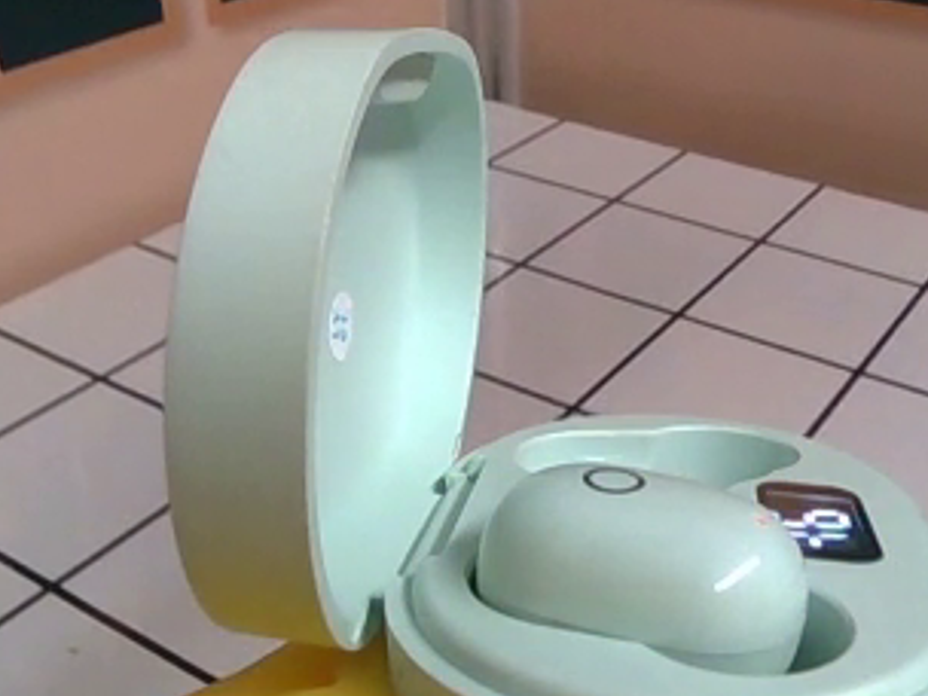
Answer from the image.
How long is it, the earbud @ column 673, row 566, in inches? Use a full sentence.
At full length, the earbud @ column 673, row 566 measures close to 0.8 in.
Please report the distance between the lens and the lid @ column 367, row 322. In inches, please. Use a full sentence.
The lid @ column 367, row 322 is at a depth of 3.8 in.
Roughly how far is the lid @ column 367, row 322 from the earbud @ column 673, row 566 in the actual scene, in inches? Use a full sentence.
The vector from the lid @ column 367, row 322 to the earbud @ column 673, row 566 has a length of 1.5 in.
